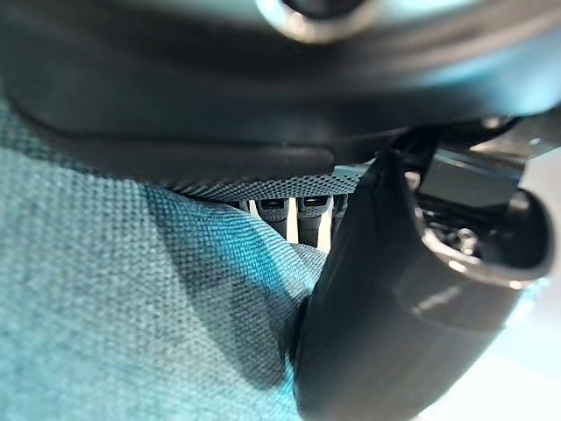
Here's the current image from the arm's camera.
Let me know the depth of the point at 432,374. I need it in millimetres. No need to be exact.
62 mm

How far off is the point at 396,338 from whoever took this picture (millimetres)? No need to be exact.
61 mm

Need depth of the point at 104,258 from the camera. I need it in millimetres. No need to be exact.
68 mm

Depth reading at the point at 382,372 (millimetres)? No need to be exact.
66 mm

